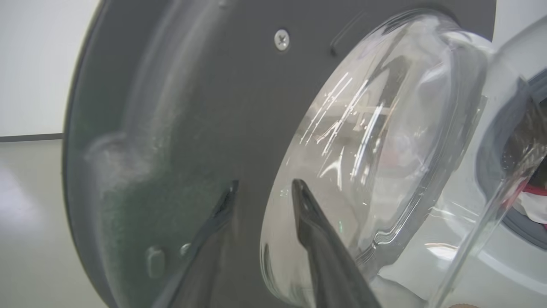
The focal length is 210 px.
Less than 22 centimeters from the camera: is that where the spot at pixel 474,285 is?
Nope
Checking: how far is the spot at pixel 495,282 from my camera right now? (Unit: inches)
Roughly 15.1 inches
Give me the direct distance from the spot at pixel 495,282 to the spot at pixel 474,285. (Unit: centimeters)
Roughly 3.6 centimeters
